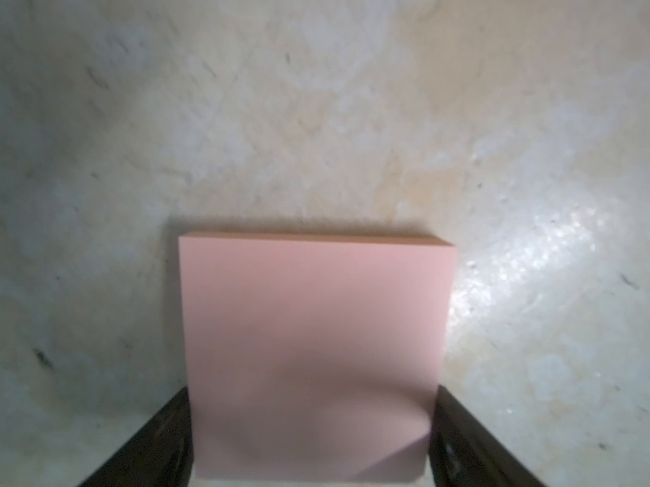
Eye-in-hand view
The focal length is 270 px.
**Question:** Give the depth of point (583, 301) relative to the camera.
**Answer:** 88 mm

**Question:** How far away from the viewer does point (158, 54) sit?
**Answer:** 70 mm

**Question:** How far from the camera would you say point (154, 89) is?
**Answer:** 72 mm

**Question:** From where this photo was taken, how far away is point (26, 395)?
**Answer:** 91 mm

